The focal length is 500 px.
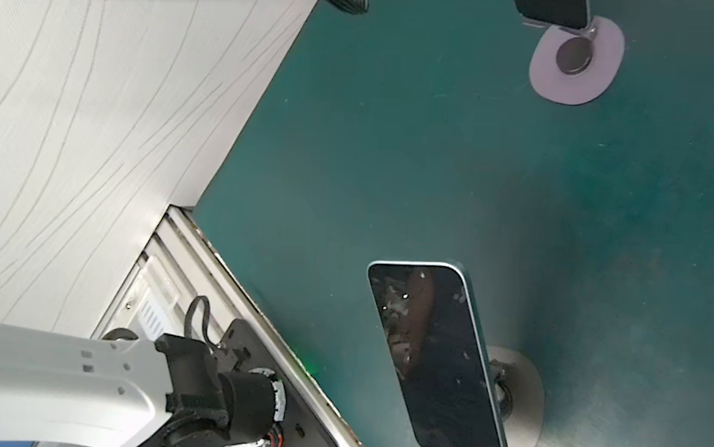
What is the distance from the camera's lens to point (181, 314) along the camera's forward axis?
2.266ft

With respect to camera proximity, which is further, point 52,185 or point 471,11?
point 52,185

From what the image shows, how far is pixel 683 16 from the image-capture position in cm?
37.1

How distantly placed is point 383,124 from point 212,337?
312 millimetres

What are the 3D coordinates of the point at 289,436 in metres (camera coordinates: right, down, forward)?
(-0.059, 0.192, 0.522)

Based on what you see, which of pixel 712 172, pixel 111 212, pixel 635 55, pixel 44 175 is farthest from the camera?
pixel 111 212

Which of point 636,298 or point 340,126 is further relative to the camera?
point 340,126

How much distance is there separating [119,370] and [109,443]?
1.87 inches

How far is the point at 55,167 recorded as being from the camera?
0.653m

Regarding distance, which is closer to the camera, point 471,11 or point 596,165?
point 596,165

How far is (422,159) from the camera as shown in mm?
508

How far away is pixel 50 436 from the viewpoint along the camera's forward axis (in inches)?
14.76

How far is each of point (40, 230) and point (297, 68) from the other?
35.3 cm

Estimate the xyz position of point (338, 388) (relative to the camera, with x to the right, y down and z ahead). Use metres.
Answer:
(-0.012, 0.148, 0.507)

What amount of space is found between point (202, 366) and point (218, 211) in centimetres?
26.3

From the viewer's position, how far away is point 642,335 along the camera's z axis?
34.4cm

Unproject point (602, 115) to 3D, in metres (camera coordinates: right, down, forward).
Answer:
(0.210, -0.087, 0.397)

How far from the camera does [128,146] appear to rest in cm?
68.6

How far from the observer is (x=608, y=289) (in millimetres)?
366

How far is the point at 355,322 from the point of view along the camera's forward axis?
513mm

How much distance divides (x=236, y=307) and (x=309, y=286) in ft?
0.370

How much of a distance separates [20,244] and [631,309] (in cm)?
67.7

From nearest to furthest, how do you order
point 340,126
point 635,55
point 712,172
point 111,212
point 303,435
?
point 712,172 < point 635,55 < point 303,435 < point 340,126 < point 111,212
